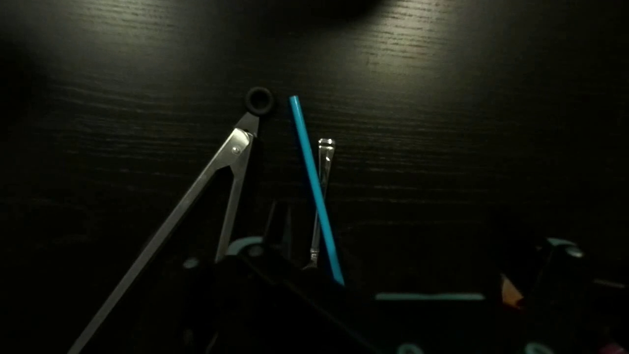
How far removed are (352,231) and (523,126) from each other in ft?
0.558

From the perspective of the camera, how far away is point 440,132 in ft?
0.980

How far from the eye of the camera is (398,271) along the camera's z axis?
0.312m

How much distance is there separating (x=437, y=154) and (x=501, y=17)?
12.1 centimetres

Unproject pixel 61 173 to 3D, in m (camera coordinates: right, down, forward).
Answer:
(-0.194, -0.004, 0.274)

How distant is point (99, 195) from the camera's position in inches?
10.99

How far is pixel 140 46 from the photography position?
0.269m

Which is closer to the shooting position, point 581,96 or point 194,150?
point 194,150

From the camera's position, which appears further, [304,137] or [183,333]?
[304,137]

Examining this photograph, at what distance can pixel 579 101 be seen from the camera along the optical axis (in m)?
0.308

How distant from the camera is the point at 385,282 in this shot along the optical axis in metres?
0.312

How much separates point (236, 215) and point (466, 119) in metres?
0.202

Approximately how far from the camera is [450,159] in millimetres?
303

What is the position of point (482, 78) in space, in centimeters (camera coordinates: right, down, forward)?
(13.7, -8.2, 29.7)

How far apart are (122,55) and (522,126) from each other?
32.4 centimetres

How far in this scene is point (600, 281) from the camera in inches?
4.30

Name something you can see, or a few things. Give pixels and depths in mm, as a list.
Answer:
- blue pen [314,181]: 277 mm
- metal teaspoon [326,155]: 287 mm

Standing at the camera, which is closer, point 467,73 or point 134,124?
point 134,124
